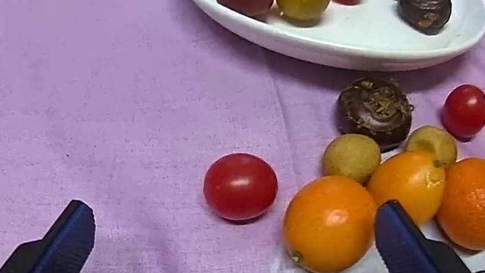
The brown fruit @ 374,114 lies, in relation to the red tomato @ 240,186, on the right side of it in the image.
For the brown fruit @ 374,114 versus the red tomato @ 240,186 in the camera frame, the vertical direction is up.
